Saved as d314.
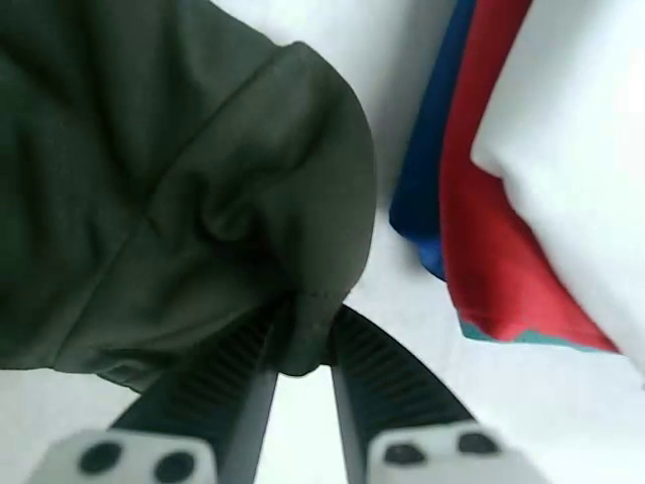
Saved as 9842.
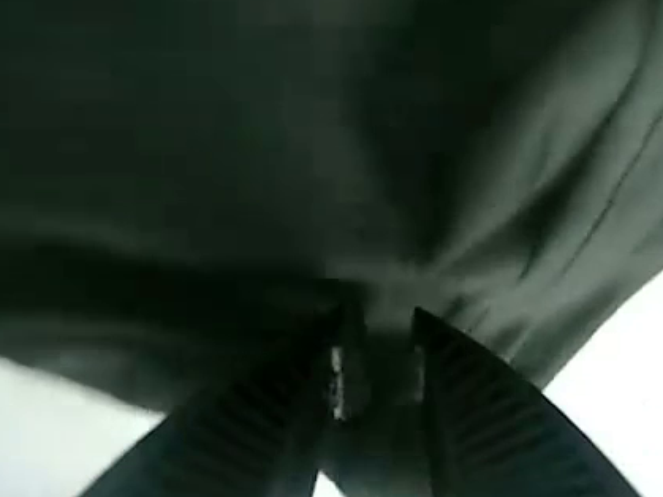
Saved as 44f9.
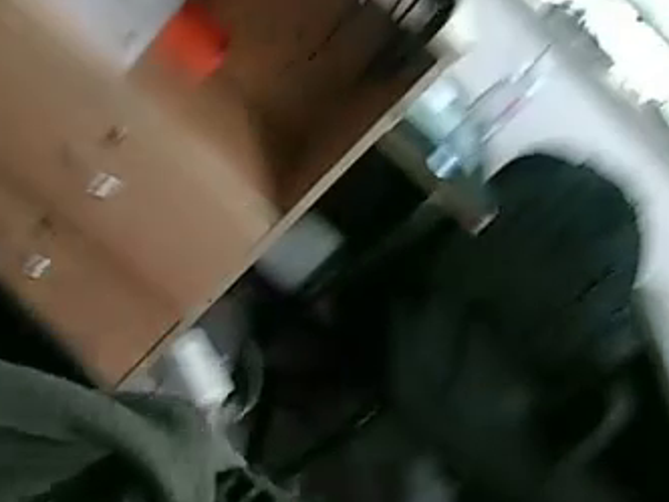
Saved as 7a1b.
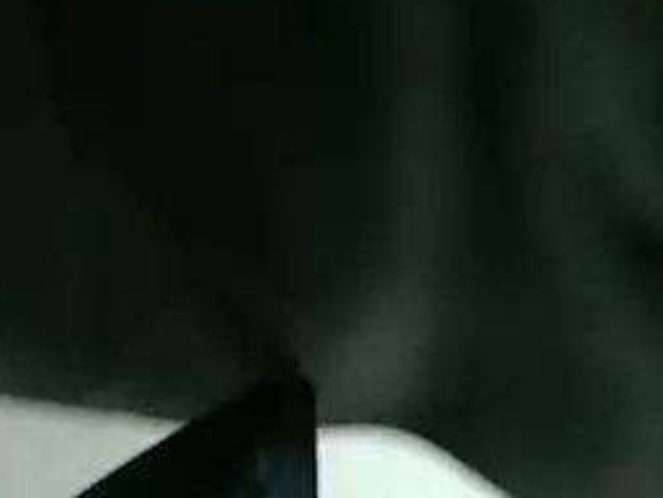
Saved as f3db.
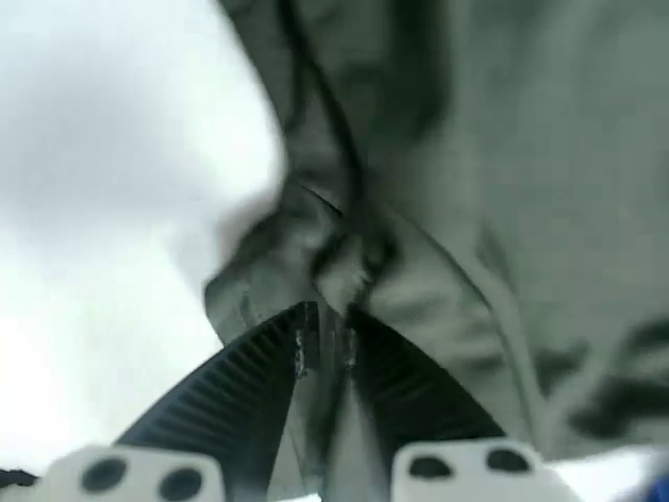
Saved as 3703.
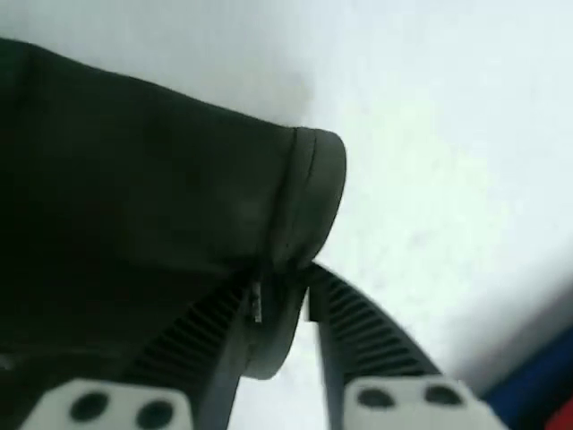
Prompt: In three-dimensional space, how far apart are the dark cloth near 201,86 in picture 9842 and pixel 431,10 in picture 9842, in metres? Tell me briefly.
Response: Approximately 0.046 m.

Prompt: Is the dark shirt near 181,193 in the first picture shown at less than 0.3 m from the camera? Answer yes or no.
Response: Yes

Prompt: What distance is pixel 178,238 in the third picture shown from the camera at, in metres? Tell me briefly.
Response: Roughly 1.390 m from the viewpoint.

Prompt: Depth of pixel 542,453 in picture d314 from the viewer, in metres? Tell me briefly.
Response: The depth is 0.168 m.

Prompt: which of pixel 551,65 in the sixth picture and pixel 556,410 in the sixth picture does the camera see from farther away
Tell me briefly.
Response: Pixel 556,410 in the sixth picture is deeper.

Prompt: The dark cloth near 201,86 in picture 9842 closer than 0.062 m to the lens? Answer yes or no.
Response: No

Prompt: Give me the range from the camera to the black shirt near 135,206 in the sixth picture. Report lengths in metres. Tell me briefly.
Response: Around 0.139 m.

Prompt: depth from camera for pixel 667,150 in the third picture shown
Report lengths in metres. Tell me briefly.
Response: It's 2.458 m away.

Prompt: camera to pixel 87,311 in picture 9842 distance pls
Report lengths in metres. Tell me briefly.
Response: The camera is 0.158 m from pixel 87,311 in picture 9842.

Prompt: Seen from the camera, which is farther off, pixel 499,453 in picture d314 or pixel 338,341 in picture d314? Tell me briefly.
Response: It would be pixel 338,341 in picture d314.

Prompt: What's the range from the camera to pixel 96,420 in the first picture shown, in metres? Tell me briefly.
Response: It's 0.159 m away.

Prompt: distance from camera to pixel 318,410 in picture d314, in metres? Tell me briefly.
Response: Its depth is about 0.161 m.

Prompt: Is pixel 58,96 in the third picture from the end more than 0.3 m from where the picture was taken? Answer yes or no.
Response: No

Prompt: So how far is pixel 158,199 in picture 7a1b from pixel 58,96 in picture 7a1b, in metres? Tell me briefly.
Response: Best guess: 0.014 m.

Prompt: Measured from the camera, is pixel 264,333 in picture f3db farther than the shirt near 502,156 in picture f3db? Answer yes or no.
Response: No

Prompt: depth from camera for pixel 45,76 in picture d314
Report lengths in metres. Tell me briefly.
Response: 0.129 m from the camera.

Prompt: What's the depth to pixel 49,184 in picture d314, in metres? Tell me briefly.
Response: It's about 0.133 m away.

